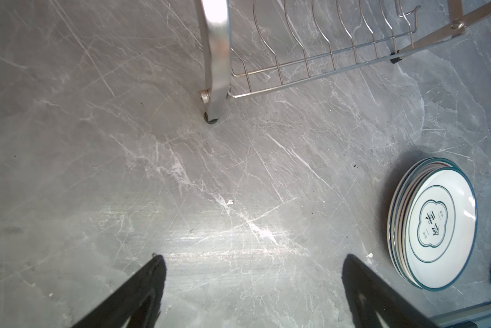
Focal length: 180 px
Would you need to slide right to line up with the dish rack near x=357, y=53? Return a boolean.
True
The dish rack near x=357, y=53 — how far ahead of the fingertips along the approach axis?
Approximately 0.249m.
